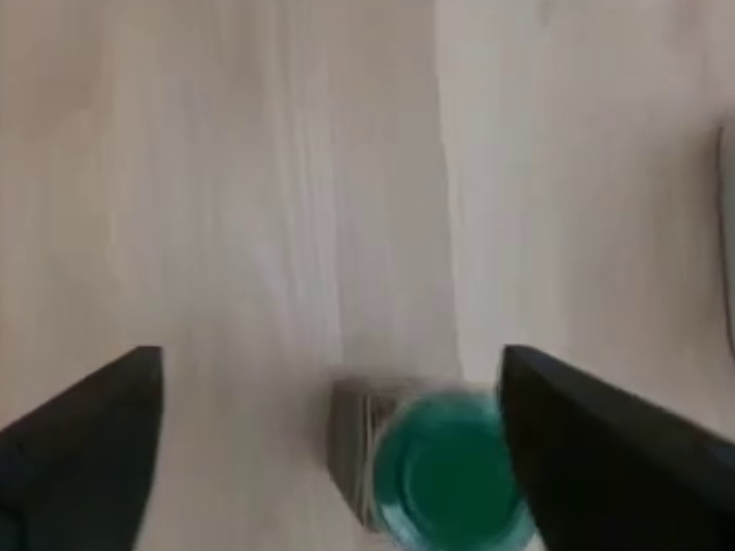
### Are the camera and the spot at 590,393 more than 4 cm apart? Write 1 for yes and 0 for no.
1

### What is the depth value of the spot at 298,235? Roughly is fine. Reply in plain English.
The spot at 298,235 has a depth from the camera of 28 cm.

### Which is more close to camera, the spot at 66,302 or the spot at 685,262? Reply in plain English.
Of the spot at 66,302 and the spot at 685,262, the lower depth value goes to the spot at 66,302.

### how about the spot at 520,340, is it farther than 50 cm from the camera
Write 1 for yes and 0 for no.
0

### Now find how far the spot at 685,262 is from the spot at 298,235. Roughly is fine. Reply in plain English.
The spot at 298,235 and the spot at 685,262 sit about 16 cm from each other.

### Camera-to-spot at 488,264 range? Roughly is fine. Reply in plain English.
The spot at 488,264 is at a depth of 29 cm.

